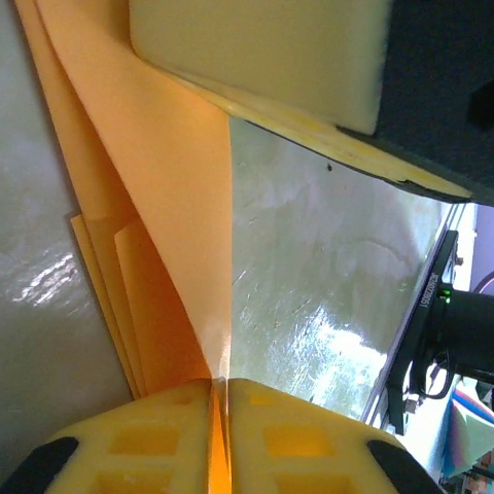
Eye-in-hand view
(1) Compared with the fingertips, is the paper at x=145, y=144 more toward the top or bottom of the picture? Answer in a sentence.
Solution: The paper at x=145, y=144 is closer to the top edge than the fingertips.
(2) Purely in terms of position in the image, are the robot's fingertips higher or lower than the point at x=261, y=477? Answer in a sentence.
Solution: In the image, the robot's fingertips appear higher than the point at x=261, y=477.
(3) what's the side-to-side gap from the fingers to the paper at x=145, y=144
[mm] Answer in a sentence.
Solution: The left/right displacement of the paper at x=145, y=144 relative to the tool tip is 13 millimeters left.
